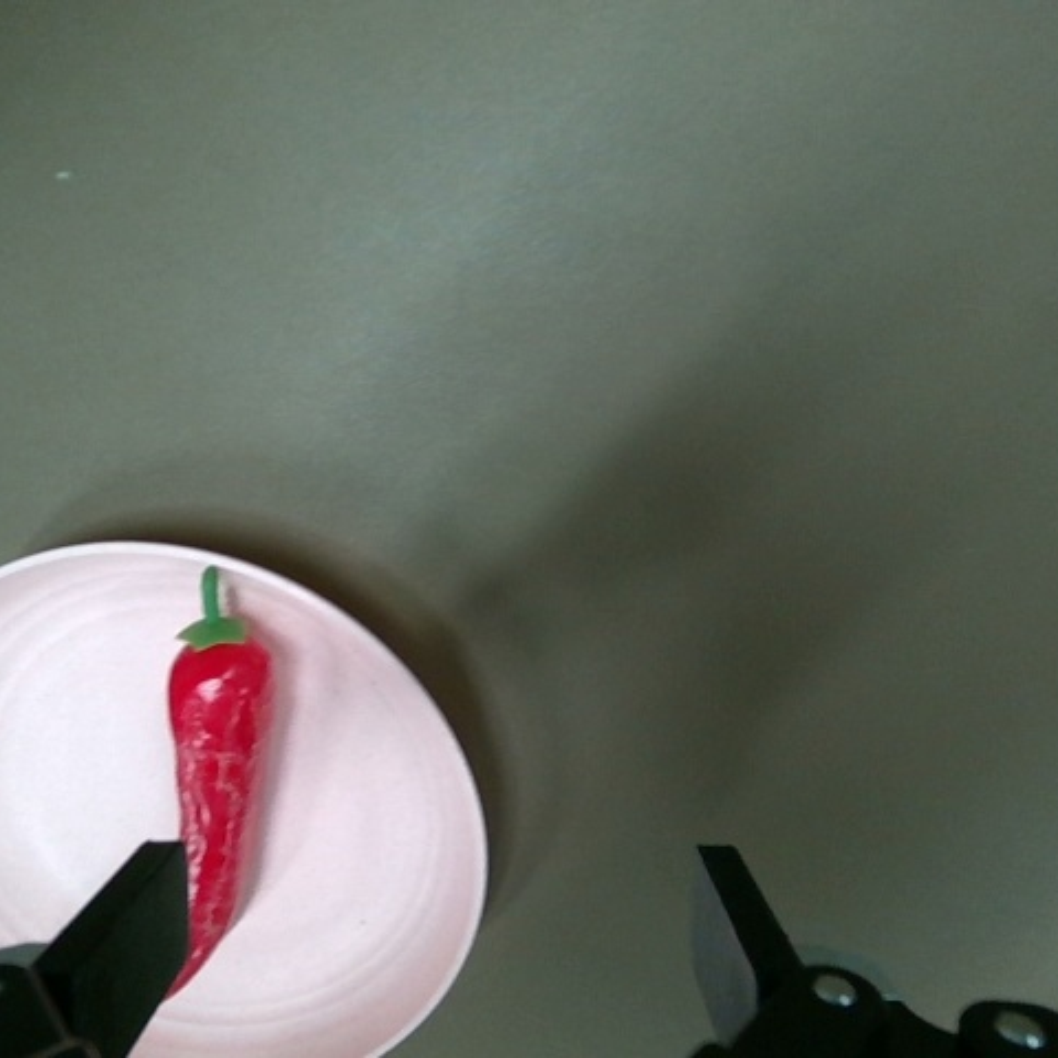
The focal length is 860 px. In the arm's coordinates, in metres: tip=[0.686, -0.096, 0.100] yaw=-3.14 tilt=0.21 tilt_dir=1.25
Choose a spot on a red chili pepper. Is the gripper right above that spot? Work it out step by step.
Red chili pepper: pixel (219, 682)
Where the gripper would land: (487, 643)
Error right in the picture ≈ -0.074 m
Error up in the picture ≈ 0.000 m
Picture right, in the arm's axes = (cos(yaw), sin(yaw)) = (cos(-3.14), sin(-3.14)) = (-1.000, -0.002)
Picture up, in the arm's axes = (-sin(yaw), cos(yaw)) = (0.002, -1.000)
Move = error right * picture right + error up * picture up = -0.074 * (-1.000, -0.002) + 0.000 * (0.002, -1.000) = (0.074, 0.000) m
Goal = tip + move = (0.686, -0.096) + (0.074, 0.000) = (0.760, -0.096) m
Distance to move = sqrt(0.074^2 + 0.000^2) = 0.074 m
Lined up (within 0.02 m)? 0.074 >= 0.02, so no
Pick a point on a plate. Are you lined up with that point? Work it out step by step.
Plate: pixel (14, 748)
Where the gripper would land: (487, 643)
Error right in the picture ≈ -0.154 m
Error up in the picture ≈ -0.034 m
Picture right, in the arm's axes = (cos(yaw), sin(yaw)) = (cos(-3.14), sin(-3.14)) = (-1.000, -0.002)
Picture up, in the arm's axes = (-sin(yaw), cos(yaw)) = (0.002, -1.000)
Move = error right * picture right + error up * picture up = -0.154 * (-1.000, -0.002) + (-0.034) * (0.002, -1.000) = (0.154, 0.034) m
Goal = tip + move = (0.686, -0.096) + (0.154, 0.034) = (0.840, -0.062) m
Distance to move = sqrt(0.154^2 + 0.034^2) = 0.158 m
Lined up (within 0.02 m)? 0.158 >= 0.02, so no
